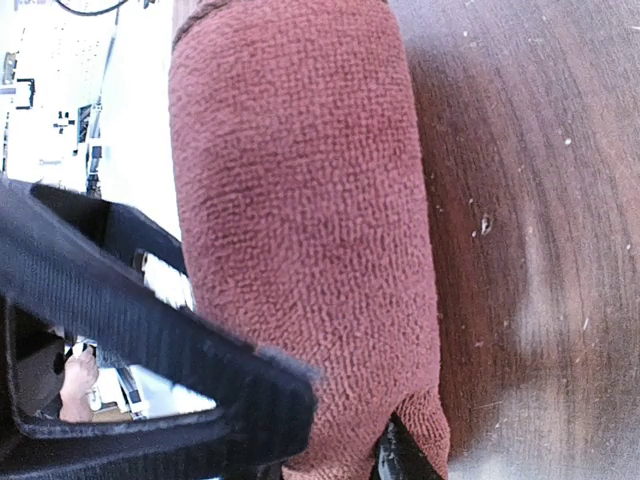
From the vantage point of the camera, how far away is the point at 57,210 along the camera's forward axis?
77 millimetres

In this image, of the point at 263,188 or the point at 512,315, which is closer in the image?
the point at 263,188

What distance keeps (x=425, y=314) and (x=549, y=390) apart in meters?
0.044

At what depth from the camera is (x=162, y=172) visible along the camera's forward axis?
264 mm

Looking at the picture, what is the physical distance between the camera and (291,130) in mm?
55

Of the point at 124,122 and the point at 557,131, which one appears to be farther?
the point at 124,122

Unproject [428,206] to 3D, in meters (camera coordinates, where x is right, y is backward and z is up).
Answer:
(0.029, -0.091, 0.009)

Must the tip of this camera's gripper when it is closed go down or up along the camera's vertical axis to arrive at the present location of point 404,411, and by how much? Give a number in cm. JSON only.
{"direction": "up", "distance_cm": 1.6}

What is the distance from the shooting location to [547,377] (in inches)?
2.70

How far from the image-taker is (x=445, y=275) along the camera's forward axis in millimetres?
90

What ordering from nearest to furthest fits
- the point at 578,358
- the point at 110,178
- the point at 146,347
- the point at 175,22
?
the point at 146,347, the point at 578,358, the point at 175,22, the point at 110,178

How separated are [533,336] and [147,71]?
392 millimetres

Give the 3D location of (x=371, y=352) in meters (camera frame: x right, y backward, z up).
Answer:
(0.009, -0.061, -0.021)

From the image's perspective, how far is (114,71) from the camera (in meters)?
0.503

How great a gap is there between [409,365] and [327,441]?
2.3cm

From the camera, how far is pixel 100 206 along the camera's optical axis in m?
0.105

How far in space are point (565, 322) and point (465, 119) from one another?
0.057 m

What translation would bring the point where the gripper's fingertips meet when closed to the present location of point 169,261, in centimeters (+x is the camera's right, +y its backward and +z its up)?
(-5.7, -2.1, 4.6)

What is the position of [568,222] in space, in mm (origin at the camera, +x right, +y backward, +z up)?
(55, -63, 4)

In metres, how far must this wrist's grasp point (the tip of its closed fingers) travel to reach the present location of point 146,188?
0.307

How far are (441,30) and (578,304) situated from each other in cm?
8.0

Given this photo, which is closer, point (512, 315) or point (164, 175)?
point (512, 315)

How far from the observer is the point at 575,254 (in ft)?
0.206

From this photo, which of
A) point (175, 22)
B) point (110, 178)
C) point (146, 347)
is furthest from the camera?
point (110, 178)

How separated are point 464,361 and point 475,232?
3.7 cm

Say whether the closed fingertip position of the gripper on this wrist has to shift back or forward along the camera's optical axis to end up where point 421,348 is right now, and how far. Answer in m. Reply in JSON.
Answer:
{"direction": "back", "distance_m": 0.025}

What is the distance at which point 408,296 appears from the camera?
0.208ft
